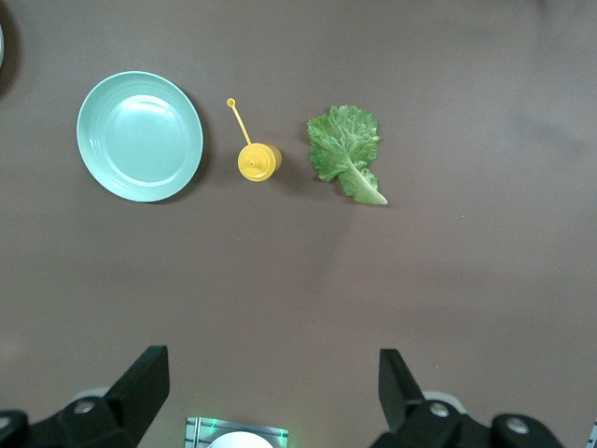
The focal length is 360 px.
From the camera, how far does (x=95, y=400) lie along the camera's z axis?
0.356ft

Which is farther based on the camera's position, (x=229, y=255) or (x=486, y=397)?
(x=486, y=397)

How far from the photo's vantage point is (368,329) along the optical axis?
645mm

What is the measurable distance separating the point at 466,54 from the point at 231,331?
0.60m

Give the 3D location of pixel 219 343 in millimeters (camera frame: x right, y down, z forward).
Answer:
(-148, 213, 654)

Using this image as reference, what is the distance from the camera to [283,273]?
626 mm

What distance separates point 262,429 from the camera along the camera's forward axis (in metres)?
0.69

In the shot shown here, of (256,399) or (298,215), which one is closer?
(298,215)

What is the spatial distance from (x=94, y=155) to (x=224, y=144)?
0.21 meters

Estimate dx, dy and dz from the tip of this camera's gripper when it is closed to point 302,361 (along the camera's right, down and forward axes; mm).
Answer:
(14, 189, 495)

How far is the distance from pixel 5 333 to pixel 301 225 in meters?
0.58

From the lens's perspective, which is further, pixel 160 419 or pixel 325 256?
pixel 160 419

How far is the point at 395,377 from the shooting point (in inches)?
4.87

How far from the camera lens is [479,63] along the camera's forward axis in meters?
0.56

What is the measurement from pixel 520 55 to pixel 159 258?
2.201 feet

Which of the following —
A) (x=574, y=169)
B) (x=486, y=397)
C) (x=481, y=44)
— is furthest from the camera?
(x=486, y=397)

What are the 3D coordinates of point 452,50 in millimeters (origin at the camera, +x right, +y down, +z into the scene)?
(235, -271, 554)

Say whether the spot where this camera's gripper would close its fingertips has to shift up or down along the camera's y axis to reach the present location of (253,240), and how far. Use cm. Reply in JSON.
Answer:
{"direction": "up", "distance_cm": 3.5}

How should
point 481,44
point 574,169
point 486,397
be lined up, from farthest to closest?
point 486,397 → point 574,169 → point 481,44

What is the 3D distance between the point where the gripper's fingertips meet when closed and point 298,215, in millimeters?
450

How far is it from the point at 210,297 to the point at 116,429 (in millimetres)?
560

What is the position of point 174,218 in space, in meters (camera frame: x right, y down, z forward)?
(-0.213, -0.012, 0.610)

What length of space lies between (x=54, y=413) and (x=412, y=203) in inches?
30.37

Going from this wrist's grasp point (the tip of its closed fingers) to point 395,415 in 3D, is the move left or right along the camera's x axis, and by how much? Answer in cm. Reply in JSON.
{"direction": "right", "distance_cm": 4.3}

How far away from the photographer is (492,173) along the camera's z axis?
23.20 inches

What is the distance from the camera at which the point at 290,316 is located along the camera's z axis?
2.107 ft

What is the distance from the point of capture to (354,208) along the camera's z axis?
0.60 m
